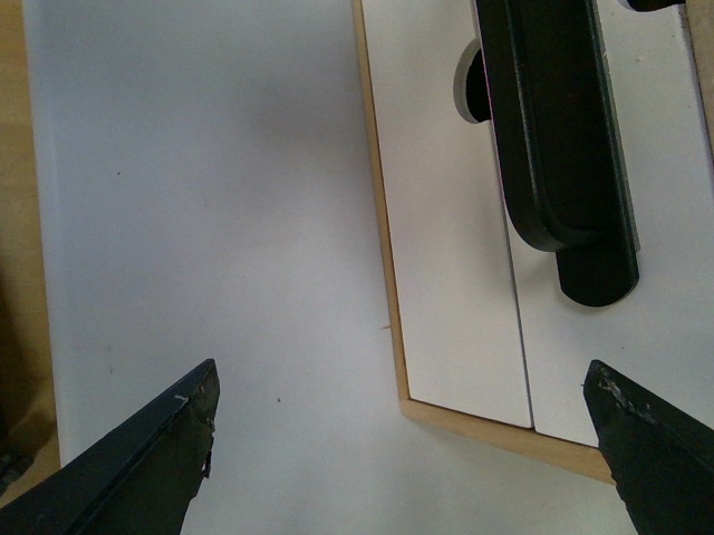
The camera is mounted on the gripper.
What's the camera's distance to the point at x=652, y=475? I need it in millimetres. No need to be exact.
=> 81 millimetres
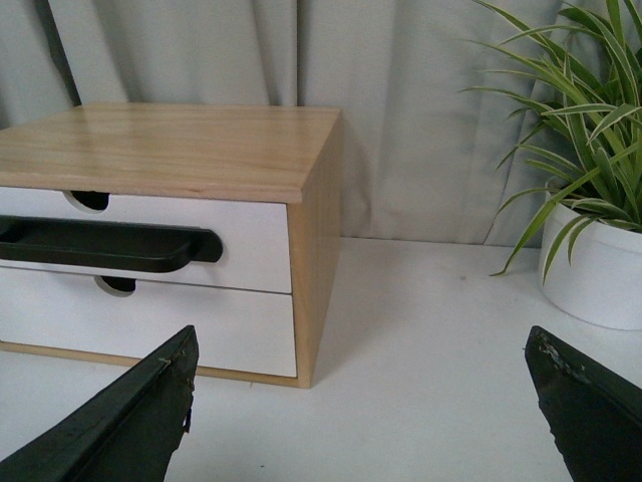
What's the camera's distance to the point at x=324, y=32? I need it in millimetres. No need to be exact.
=> 466 millimetres
